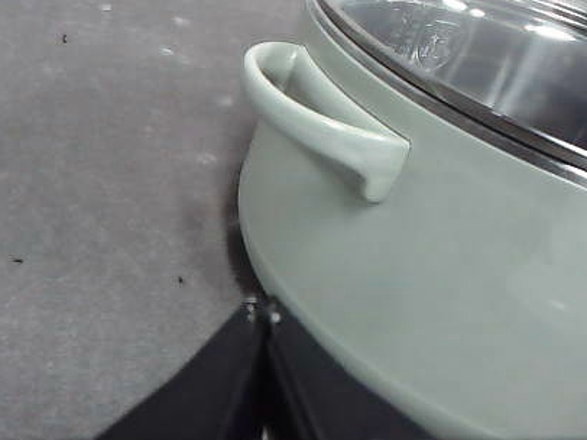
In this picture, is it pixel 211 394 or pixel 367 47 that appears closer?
pixel 211 394

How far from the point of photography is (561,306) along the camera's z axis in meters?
0.215

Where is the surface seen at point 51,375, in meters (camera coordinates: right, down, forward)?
(-0.092, 0.059, 0.250)

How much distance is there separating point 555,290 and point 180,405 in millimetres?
159

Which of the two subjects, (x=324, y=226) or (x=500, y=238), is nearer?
(x=500, y=238)

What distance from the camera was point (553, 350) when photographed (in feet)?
0.732

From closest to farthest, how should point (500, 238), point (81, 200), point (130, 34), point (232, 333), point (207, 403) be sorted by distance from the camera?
1. point (207, 403)
2. point (232, 333)
3. point (500, 238)
4. point (81, 200)
5. point (130, 34)

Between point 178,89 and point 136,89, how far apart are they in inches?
1.27

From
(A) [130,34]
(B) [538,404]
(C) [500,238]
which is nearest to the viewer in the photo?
(C) [500,238]

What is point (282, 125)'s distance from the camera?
0.215 m

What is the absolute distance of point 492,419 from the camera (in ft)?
0.790

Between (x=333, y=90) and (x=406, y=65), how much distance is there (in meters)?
0.029

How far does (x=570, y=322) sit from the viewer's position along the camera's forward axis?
217 millimetres

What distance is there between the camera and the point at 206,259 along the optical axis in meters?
0.328

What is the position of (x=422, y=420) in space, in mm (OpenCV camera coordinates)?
(48, 75, 254)

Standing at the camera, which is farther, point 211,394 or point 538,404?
point 538,404

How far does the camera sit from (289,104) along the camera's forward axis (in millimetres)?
213

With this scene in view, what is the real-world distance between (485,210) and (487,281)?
2.5 centimetres

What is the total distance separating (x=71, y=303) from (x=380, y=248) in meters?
0.136

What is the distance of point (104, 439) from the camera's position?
0.266 feet

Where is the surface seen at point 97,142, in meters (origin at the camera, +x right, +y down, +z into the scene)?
(-0.116, -0.046, 0.383)

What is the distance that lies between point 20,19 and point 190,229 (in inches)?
10.29

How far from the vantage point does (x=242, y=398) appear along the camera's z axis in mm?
100
